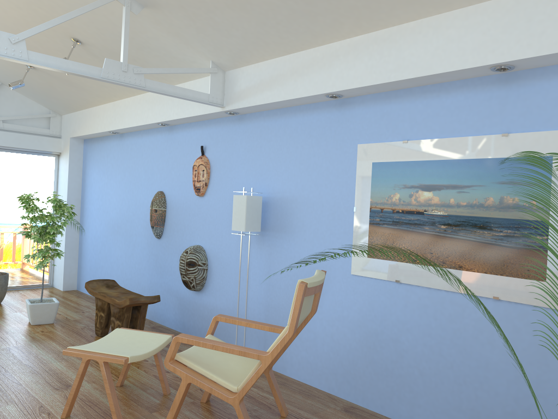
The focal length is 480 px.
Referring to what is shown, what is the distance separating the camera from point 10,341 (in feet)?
14.6

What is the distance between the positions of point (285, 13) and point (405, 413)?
2777 millimetres

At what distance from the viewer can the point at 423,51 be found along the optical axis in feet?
9.56

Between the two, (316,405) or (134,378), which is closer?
(316,405)

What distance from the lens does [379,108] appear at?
11.0ft

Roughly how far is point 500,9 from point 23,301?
609 centimetres

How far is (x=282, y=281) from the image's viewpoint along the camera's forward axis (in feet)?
13.1

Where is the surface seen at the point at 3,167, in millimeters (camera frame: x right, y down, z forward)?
(-3833, -580, 6725)

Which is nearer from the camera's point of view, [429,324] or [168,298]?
[429,324]

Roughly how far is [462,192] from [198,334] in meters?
3.04

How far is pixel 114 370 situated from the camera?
152 inches

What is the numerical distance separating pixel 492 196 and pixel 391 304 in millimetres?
976

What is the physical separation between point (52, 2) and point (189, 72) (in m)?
1.34

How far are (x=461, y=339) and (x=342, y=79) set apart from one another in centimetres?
186

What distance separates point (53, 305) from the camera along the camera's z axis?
5.12 meters

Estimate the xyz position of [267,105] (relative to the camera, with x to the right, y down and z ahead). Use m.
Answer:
(-0.10, -0.86, 3.98)

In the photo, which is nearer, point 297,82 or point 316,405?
point 316,405

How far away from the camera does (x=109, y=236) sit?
636 centimetres

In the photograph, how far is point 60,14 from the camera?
4288mm

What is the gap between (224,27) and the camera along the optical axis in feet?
12.1

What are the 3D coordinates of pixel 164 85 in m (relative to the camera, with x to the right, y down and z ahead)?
(-0.92, -1.00, 3.91)

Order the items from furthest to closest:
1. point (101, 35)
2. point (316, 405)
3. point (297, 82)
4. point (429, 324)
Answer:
point (101, 35) → point (297, 82) → point (316, 405) → point (429, 324)

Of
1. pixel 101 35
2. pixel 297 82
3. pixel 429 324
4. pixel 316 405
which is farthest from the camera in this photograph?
pixel 101 35
